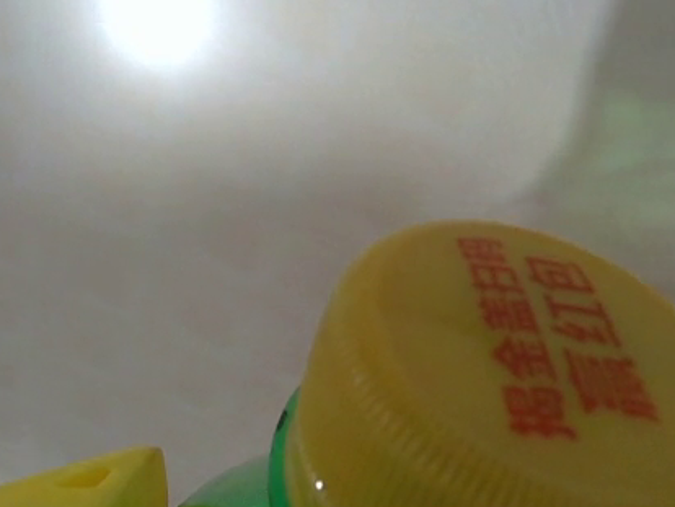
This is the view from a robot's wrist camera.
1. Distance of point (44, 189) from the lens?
24.3 centimeters
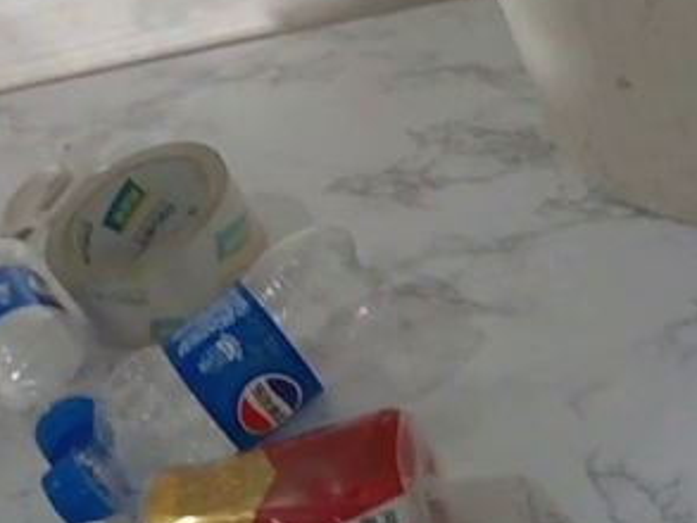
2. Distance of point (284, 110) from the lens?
56.5 centimeters
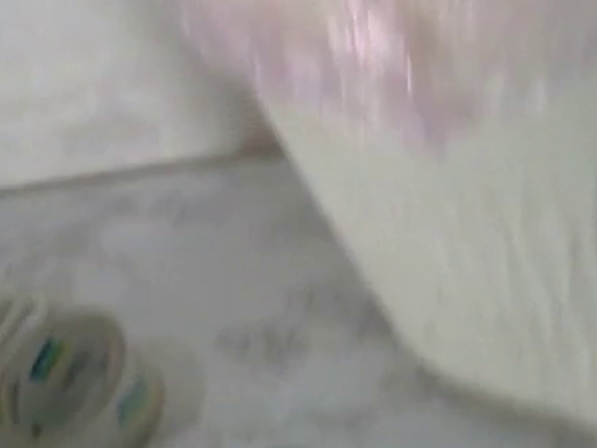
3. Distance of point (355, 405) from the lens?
43.3 centimeters
